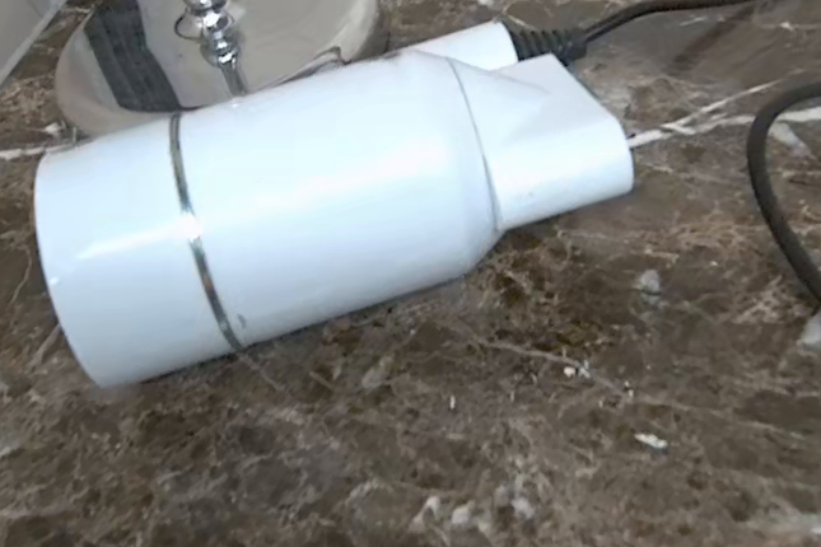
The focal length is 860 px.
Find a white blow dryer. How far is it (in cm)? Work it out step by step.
Pixel: (234, 220)
Opposite edges: (45, 282), (606, 109)
Span in pixels = sqrt((606 - 45)**2 + (282 - 109)**2) = 587 px
Real span ~ 15.4 cm
Distance from the camera = focal length * real span / span in pixels = 860 * 15.4 / 587 = 22.6 cm
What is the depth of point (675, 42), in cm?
33.4
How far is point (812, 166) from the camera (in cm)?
27.3
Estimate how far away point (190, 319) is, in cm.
22.3
